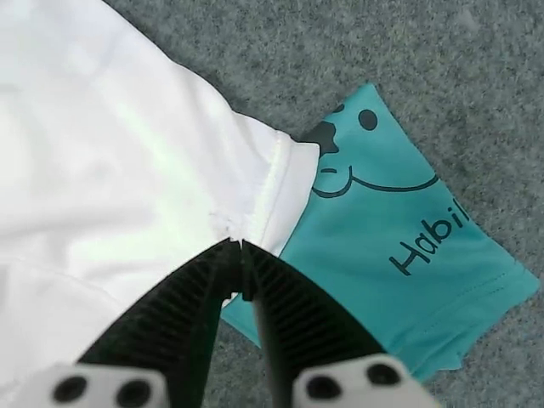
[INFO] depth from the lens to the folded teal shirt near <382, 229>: 0.214 m.
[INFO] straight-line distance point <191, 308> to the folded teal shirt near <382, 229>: 0.143 m.
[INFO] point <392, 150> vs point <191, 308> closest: Point <191, 308>.
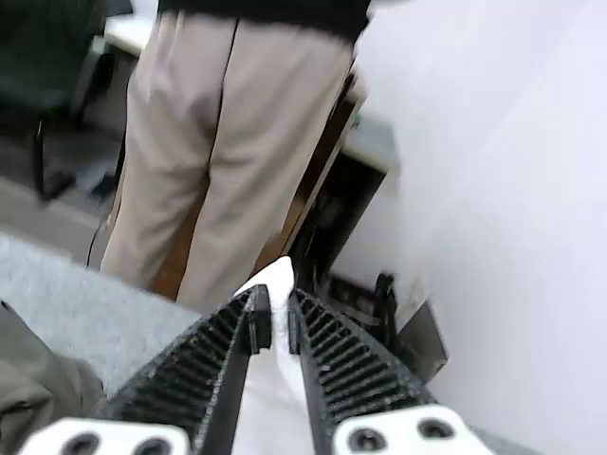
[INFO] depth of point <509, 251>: 1.148 m.
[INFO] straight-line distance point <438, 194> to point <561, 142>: 0.434 m.
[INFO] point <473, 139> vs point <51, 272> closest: Point <51, 272>.
